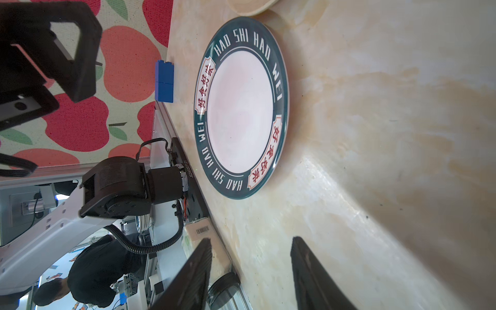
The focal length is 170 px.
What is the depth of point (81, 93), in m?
0.146
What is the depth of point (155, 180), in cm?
30.8
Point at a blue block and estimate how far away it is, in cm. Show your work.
Position in the image: (164, 68)
Opposite edges: (163, 82), (164, 62)
Span in pixels = √((164 - 163)² + (82 - 62)²) = 20 px
True span ≈ 4.1 cm
Depth = focal length · true span / span in pixels = 170 · 4.1 / 20 = 34.8 cm
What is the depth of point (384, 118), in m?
0.101
